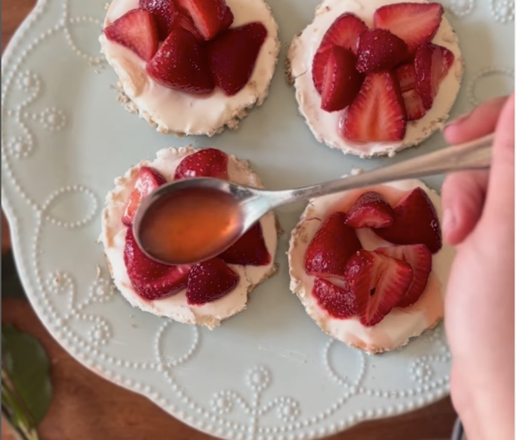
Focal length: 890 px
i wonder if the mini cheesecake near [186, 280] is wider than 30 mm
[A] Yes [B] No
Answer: A
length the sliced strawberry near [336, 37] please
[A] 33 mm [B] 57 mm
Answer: A
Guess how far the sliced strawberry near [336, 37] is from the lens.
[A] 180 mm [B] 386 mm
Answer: B
